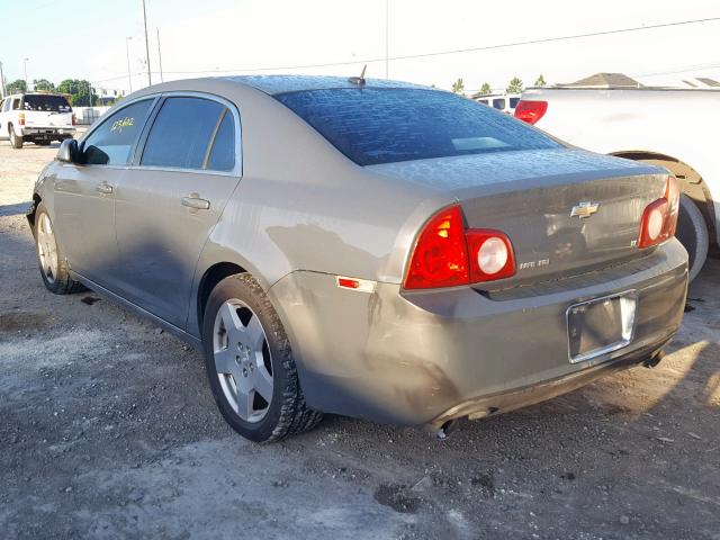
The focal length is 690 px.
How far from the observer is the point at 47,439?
9.92ft

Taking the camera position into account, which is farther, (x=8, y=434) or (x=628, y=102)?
(x=628, y=102)

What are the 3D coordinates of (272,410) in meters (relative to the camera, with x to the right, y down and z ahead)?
(-0.36, 0.57, 2.81)

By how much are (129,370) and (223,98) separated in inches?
62.8

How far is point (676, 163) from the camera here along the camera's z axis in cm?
490

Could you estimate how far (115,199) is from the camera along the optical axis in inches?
152

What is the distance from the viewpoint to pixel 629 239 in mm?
2711

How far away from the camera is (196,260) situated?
3123mm

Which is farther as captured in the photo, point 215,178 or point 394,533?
point 215,178

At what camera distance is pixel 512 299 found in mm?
2320

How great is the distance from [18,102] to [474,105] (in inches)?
964

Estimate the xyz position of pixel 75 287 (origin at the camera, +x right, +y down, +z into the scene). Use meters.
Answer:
(-2.15, 0.13, 5.18)

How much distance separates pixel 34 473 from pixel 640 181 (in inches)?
106

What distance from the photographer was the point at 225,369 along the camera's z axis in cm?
312

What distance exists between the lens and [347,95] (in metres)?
3.24

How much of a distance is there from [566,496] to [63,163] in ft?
12.4

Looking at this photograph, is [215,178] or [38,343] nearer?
[215,178]

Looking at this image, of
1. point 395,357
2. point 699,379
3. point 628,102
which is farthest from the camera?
point 628,102

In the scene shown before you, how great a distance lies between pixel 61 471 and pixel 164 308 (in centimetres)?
103

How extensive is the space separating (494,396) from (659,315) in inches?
35.7

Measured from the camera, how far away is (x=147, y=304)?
3.72 metres

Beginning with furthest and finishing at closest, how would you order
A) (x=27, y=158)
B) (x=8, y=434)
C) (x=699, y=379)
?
(x=27, y=158)
(x=699, y=379)
(x=8, y=434)

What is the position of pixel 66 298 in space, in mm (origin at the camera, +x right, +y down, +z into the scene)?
(-2226, 218, 5207)
